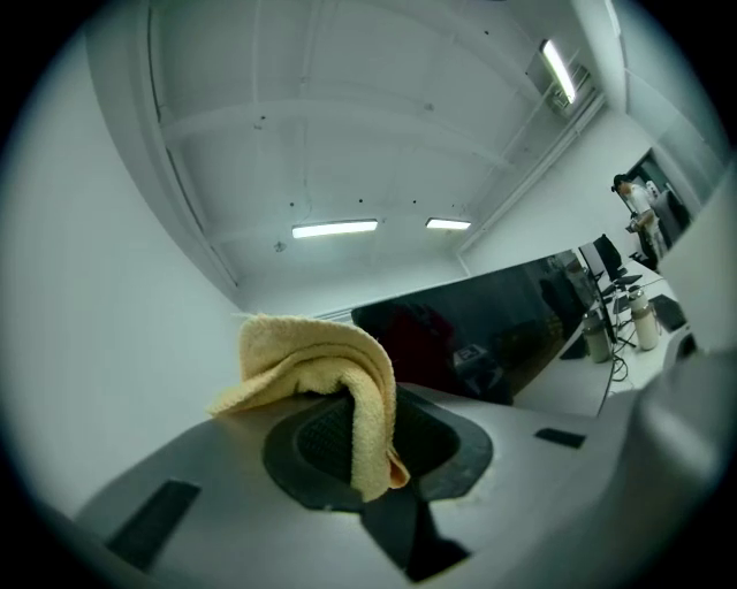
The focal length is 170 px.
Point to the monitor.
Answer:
[484,335]

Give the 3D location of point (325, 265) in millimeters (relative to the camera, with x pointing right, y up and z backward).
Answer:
(-944, 621, -3513)

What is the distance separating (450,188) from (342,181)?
214.1 centimetres

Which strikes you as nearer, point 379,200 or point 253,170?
point 253,170

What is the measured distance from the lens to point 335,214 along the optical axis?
272.1cm

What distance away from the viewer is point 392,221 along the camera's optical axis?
321.6 centimetres

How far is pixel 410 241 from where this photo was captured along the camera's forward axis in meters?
3.855

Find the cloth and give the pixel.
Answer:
[335,369]

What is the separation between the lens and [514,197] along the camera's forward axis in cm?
269.0

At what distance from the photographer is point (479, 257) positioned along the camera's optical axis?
395.4cm

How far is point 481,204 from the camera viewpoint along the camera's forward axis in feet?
11.557

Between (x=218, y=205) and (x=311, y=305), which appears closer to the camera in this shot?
(x=218, y=205)

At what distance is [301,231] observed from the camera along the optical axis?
206.5 centimetres

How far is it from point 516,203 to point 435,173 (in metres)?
2.065

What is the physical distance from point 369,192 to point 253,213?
179.2 cm

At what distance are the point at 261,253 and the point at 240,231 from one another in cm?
68.2

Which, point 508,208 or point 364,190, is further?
point 508,208

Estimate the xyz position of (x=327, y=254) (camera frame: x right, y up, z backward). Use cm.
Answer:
(-86.0, 80.4, -336.0)

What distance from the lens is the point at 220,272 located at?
7.616ft
